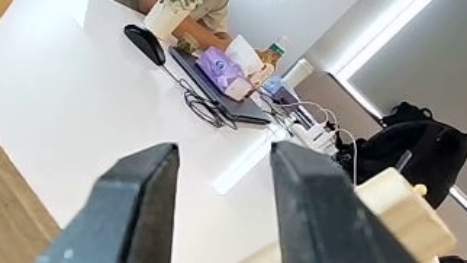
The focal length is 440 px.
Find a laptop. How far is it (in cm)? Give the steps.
Location: (241, 111)
Edges: (173, 58), (259, 124)
Size in pixels = √((259 - 173)² + (124 - 58)²) = 108 px
Real size ≈ 27.2 cm
Distance from the camera = focal length × real size / size in pixels = 440 × 27.2 / 108 = 110.8 cm
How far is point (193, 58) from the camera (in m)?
1.068
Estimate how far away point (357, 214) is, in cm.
7.0
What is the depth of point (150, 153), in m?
0.095
